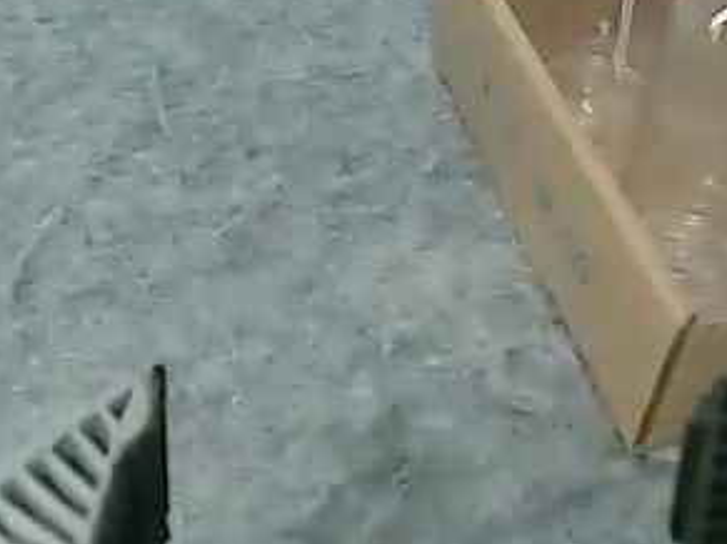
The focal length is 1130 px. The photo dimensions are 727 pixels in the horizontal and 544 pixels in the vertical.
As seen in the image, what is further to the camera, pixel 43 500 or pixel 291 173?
pixel 291 173

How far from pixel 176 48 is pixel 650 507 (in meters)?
0.201

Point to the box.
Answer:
[568, 208]

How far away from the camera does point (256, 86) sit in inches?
13.27

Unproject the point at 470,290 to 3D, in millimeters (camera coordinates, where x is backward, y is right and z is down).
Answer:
(-283, 27, 5)

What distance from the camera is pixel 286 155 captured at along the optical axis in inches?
12.44

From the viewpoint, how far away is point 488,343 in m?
0.273

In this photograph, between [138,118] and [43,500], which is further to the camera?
[138,118]

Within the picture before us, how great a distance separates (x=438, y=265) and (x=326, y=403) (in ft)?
0.162

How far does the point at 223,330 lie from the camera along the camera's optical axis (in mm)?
276

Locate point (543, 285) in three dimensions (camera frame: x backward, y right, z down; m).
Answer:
(-0.283, 0.044, 0.003)

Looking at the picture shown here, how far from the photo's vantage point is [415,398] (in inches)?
10.35

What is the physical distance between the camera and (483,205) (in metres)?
0.301

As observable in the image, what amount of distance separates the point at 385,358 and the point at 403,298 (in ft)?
0.061

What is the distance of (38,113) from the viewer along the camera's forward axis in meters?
0.331

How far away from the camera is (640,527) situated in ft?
0.790

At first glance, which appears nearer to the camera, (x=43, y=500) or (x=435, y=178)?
(x=43, y=500)

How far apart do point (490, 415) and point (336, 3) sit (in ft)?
0.539
